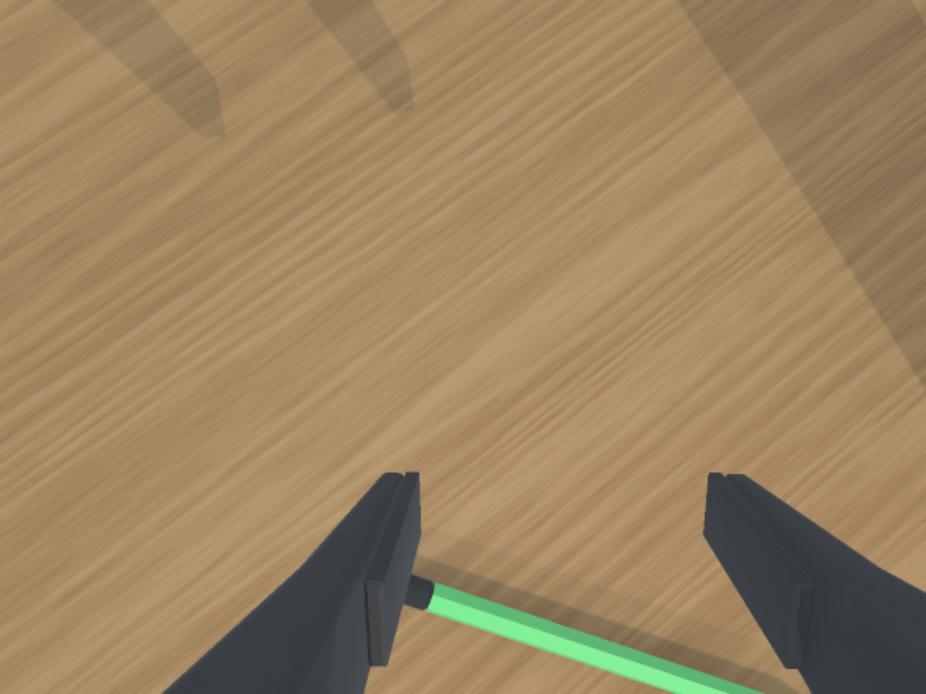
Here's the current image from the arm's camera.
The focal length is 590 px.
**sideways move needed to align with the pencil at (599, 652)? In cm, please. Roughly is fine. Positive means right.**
2

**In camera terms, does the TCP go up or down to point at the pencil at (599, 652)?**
down

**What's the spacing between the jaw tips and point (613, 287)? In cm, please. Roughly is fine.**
9

